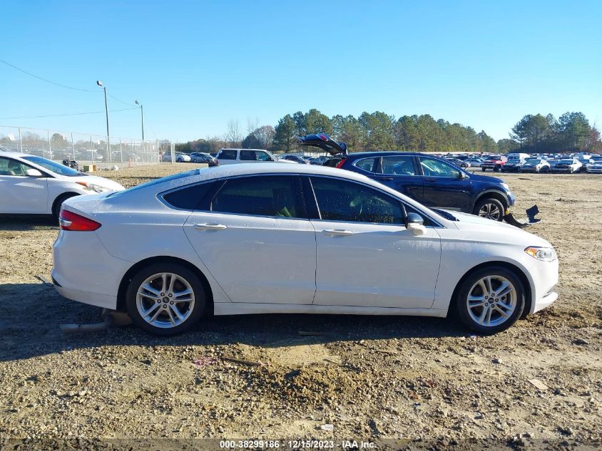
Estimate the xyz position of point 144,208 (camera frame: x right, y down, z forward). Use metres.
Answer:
(-1.47, -0.16, 4.54)

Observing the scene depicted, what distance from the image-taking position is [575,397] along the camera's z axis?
12.0 ft

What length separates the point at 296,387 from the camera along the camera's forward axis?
368cm

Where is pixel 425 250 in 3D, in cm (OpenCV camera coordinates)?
(117, 24, 458)

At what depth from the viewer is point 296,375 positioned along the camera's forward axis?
3.85 meters

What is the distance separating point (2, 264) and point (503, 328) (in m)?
6.65

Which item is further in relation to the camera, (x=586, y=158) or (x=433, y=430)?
(x=586, y=158)

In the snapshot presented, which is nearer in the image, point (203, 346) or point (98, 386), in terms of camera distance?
point (98, 386)

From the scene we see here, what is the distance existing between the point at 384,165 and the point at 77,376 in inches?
323

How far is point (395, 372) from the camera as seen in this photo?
3.96 meters

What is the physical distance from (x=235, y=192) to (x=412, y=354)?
2220mm

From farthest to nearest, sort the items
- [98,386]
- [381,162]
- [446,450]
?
[381,162] > [98,386] > [446,450]

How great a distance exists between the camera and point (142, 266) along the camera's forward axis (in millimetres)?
4431

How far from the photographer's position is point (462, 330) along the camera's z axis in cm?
488

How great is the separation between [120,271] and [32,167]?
22.4 feet

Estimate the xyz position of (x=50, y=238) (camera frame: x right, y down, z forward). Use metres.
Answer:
(-4.57, 0.23, 8.88)

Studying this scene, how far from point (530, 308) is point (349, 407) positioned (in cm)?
244

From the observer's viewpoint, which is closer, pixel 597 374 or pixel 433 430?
pixel 433 430

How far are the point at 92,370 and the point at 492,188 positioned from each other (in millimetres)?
9563

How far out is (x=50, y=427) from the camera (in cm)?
310

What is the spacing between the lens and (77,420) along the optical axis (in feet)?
10.5

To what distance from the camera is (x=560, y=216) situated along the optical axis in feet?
44.9

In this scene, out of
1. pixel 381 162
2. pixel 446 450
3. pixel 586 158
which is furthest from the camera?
pixel 586 158
